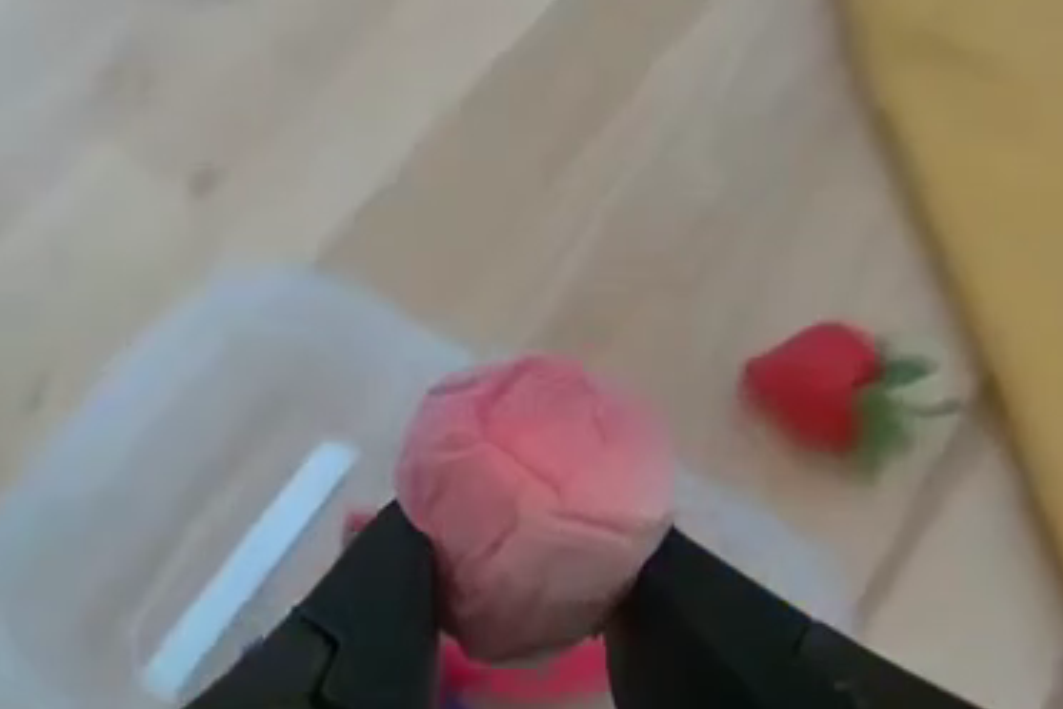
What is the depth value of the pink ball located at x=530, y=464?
8.7 centimetres.
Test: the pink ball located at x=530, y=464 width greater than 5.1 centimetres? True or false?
False.
